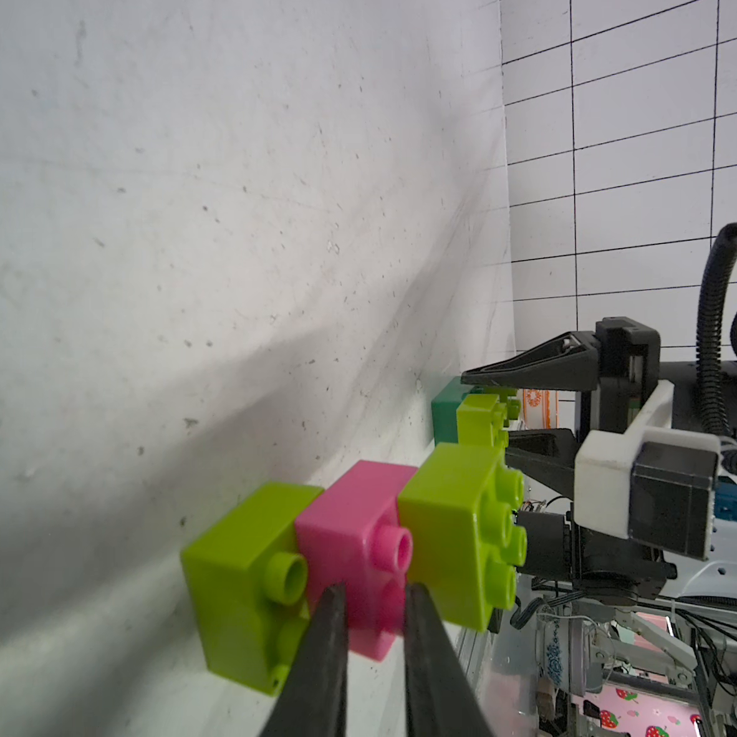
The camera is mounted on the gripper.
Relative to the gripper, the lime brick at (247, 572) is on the left.
